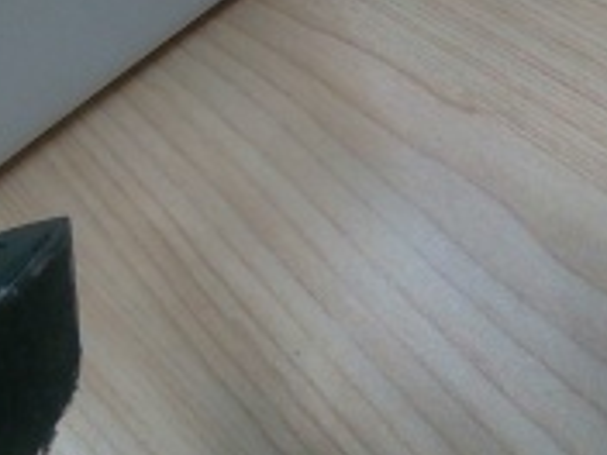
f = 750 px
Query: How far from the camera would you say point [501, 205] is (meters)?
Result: That's 0.159 m.
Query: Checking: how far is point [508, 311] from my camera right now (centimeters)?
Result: 14.5 cm.
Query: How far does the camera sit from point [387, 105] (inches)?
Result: Point [387, 105] sits about 7.0 in away.
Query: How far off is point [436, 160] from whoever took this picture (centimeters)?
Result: 16.7 cm or so.
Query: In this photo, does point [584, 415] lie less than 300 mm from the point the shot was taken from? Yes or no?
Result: yes
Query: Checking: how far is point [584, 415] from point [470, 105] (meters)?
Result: That's roughly 0.075 m.
